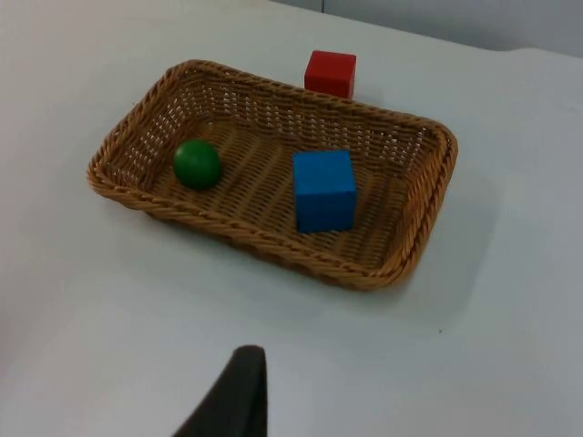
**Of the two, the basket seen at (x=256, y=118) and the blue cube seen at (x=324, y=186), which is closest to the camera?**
The blue cube

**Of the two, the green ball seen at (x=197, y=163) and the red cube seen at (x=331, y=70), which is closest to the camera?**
The green ball

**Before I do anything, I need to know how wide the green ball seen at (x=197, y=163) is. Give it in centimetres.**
About 4.4 cm

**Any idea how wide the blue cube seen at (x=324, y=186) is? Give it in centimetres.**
About 5.0 cm

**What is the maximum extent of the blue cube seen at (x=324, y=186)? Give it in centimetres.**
About 7.0 cm

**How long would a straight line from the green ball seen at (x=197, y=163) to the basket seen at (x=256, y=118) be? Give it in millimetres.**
About 98 mm

